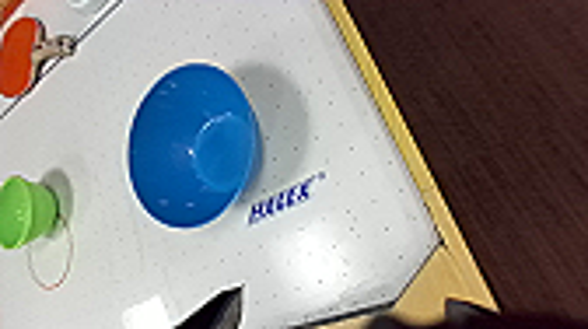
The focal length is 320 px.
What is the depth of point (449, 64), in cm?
95.1
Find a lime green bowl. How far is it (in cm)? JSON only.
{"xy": [26, 197], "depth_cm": 48.4}
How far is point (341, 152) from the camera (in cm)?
30.1
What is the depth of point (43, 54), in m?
0.527
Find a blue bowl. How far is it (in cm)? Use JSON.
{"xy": [194, 134], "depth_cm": 37.1}
